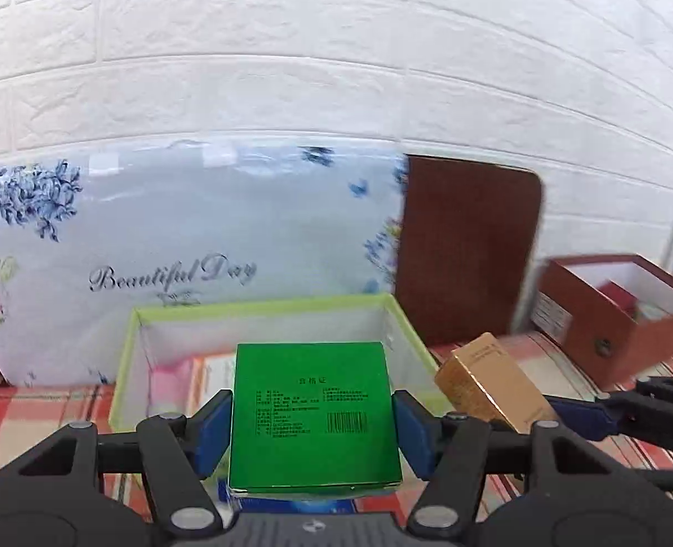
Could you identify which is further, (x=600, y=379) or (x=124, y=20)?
(x=600, y=379)

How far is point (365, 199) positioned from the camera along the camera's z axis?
41.3 cm

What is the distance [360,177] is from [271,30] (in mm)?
168

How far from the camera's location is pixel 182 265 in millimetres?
382

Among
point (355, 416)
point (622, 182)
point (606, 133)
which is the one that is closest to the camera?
point (355, 416)

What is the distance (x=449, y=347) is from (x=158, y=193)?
40.1 cm

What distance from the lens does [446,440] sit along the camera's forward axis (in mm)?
103

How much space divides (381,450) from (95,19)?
401mm

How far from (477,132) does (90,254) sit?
433mm

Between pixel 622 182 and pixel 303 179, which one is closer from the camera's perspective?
pixel 303 179

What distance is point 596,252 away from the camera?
59.7 cm

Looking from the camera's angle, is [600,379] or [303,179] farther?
[600,379]

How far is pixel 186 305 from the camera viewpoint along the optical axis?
0.402 m

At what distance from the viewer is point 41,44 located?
26.5 cm

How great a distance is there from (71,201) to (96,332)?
0.145 meters

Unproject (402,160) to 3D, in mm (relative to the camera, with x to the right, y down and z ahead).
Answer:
(68, -116, 407)

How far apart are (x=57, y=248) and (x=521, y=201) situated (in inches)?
20.54

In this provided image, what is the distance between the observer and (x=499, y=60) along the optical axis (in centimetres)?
40.6

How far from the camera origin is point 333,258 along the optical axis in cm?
43.0

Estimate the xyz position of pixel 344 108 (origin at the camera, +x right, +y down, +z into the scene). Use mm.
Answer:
(10, -164, 388)

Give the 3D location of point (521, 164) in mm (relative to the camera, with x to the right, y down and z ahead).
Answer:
(235, -140, 476)

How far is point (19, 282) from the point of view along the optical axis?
12.98 inches

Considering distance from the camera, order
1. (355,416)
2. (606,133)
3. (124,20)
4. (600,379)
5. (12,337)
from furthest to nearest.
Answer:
(606,133) > (600,379) > (12,337) > (124,20) > (355,416)
